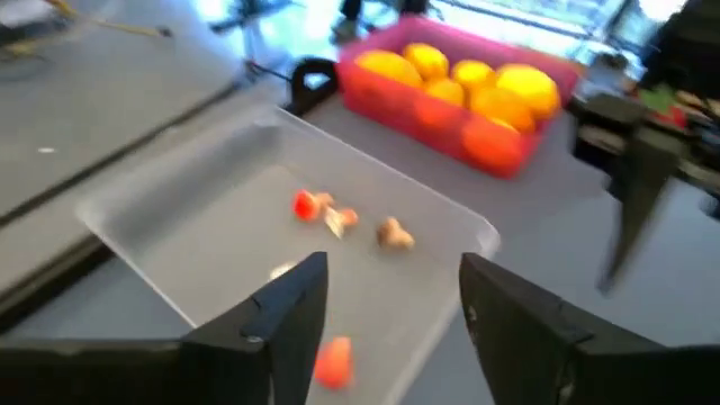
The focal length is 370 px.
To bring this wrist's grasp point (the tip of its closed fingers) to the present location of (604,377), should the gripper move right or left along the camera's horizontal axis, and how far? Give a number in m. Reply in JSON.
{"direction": "right", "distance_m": 0.021}

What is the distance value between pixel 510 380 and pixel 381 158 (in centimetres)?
35.0

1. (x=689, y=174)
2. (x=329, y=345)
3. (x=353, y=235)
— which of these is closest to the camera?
(x=689, y=174)

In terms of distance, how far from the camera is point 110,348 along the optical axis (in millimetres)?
38

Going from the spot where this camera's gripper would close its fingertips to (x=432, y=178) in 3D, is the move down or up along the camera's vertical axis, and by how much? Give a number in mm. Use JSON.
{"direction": "up", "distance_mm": 49}

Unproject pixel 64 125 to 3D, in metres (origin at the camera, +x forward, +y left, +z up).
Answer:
(1.759, 1.458, 0.393)

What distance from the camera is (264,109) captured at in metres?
0.355

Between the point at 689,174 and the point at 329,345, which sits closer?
the point at 689,174

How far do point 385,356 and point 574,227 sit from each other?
23.2cm

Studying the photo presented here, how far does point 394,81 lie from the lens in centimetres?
40.9

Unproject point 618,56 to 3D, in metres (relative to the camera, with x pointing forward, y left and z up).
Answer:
(0.548, -0.387, 0.227)

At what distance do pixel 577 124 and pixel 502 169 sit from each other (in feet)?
0.616

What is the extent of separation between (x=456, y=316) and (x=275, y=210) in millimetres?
189

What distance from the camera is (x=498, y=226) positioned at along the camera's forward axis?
1.165 ft

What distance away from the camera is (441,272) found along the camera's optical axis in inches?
12.39

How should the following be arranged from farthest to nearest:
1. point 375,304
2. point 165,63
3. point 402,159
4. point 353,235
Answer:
point 165,63 > point 402,159 > point 353,235 > point 375,304

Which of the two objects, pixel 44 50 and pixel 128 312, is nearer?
pixel 128 312

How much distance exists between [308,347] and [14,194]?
196.0 cm

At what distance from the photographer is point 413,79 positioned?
0.436 m

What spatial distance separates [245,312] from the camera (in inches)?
2.74

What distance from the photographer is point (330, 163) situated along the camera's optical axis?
1.125 feet

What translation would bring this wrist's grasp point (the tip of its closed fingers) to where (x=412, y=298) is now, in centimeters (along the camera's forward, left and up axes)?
(18.8, -3.0, -5.7)

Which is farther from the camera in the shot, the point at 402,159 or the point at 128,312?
the point at 402,159

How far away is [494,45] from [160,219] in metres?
0.458

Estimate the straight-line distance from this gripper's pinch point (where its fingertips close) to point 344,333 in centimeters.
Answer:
18.4

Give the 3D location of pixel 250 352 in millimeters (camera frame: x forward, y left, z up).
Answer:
(55, 17, -22)

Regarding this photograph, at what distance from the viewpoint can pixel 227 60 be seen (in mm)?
2270
